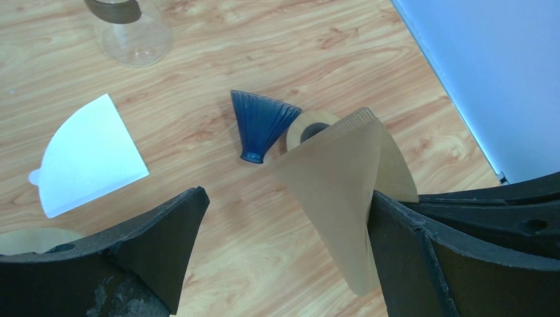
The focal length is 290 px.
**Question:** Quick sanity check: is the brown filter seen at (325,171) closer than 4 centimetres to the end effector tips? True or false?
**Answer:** True

